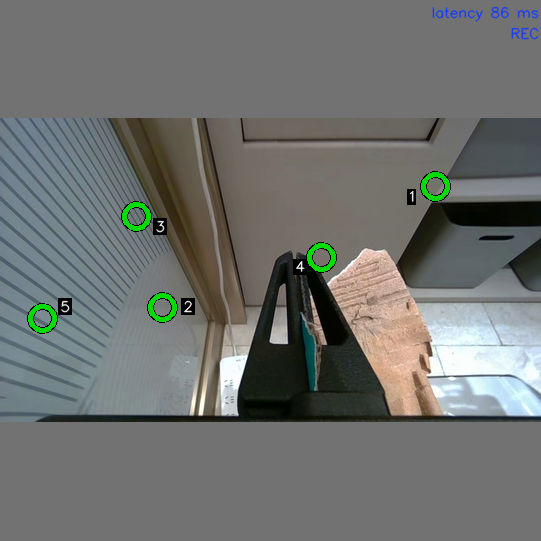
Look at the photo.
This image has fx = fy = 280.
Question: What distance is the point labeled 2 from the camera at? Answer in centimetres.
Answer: 46.4

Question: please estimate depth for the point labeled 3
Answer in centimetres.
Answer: 37.5

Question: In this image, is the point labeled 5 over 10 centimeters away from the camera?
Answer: Yes

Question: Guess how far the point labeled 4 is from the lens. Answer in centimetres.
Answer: 68.5

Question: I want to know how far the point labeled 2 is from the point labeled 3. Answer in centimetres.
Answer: 16.2

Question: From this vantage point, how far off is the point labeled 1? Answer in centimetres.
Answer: 50.1

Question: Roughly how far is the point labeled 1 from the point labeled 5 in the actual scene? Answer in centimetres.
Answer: 59.6

